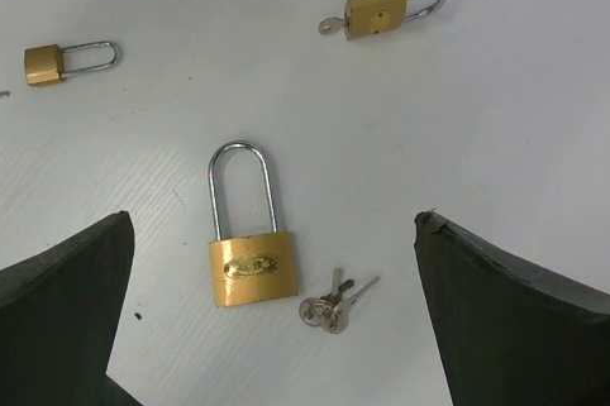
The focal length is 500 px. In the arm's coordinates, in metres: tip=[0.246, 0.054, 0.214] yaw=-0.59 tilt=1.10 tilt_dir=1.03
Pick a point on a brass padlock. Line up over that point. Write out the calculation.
Brass padlock: pixel (373, 13)
Where the gripper would land: (298, 248)
Error right in the image ≈ 0.054 m
Error up in the image ≈ 0.160 m
Image right, in the arm's axes = (cos(yaw), sin(yaw)) = (cos(-0.59), sin(-0.59)) = (0.831, -0.556)
Image up, in the arm's axes = (-sin(yaw), cos(yaw)) = (0.556, 0.831)
Move = error right × image right + error up × image up = 0.054 × (0.831, -0.556) + 0.160 × (0.556, 0.831) = (0.134, 0.103) m
Target = tip + move = (0.246, 0.054) + (0.134, 0.103) = (0.380, 0.157) m
Length of the move = √(0.134² + 0.103²) = 0.169 m
Lined up before the move (within 0.02 m)? 0.169 ≥ 0.02, so no
